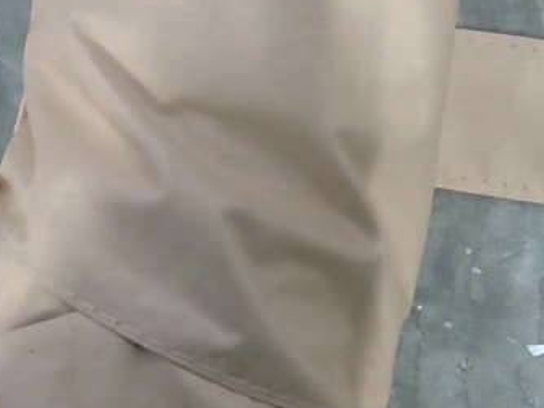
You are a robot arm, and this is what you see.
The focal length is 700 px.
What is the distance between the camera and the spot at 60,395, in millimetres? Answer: About 78 millimetres
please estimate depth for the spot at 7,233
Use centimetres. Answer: About 8.5 centimetres
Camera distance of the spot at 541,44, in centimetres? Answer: About 13.8 centimetres
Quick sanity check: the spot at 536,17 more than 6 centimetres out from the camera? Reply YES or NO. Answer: YES
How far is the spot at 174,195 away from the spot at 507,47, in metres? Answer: About 0.086 metres
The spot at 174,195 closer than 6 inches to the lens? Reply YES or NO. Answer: YES
